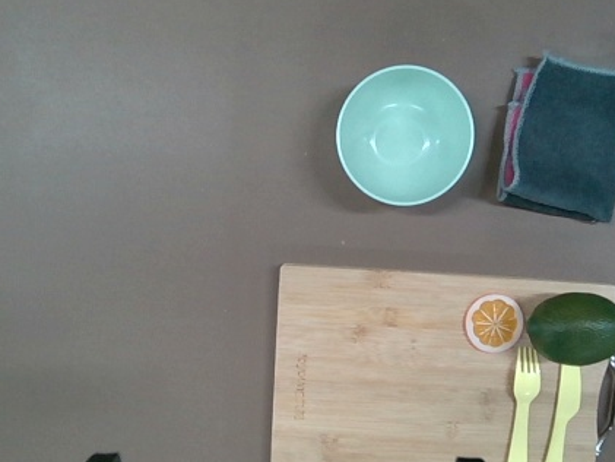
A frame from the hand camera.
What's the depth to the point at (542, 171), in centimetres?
51.4 cm
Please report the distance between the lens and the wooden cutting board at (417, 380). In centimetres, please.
54.7 cm
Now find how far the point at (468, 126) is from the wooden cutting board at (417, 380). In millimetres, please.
247 mm
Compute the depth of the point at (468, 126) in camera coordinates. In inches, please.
19.4 in
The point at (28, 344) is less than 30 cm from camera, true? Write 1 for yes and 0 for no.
0
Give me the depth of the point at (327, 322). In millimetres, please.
548 mm
